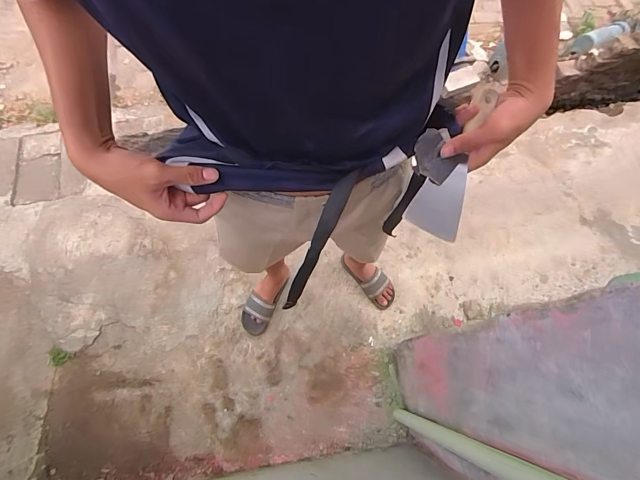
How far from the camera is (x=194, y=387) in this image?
132.8 centimetres

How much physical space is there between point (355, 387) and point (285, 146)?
1.192 metres

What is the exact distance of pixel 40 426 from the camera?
127.9cm

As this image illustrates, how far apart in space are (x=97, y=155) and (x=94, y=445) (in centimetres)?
136.9

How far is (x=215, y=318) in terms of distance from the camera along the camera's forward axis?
1419mm

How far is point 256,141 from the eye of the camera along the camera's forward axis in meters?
0.353

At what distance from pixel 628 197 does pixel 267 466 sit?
2.089 m

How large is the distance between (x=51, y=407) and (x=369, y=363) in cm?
120.9

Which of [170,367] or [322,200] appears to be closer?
[322,200]

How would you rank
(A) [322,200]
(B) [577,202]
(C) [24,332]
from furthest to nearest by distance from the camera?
(B) [577,202]
(C) [24,332]
(A) [322,200]

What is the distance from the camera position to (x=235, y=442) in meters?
1.276

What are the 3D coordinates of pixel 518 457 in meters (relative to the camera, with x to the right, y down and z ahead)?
(0.343, 0.376, 0.602)

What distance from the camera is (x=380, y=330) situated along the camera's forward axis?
4.605ft

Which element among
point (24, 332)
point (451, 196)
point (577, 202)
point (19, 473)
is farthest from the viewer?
point (577, 202)

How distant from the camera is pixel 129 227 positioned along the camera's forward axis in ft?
5.034

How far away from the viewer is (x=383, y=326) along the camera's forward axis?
1.412 metres

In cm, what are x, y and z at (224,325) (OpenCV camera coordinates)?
(-38.8, 34.5, 140.6)

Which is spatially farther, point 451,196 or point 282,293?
point 282,293

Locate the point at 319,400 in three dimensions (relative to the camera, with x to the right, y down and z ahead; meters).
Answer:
(-0.002, 0.608, 1.320)

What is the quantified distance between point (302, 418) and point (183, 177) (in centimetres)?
116.9

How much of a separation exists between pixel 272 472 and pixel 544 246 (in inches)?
58.30

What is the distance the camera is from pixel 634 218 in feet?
5.498

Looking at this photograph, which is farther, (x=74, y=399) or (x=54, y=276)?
(x=54, y=276)
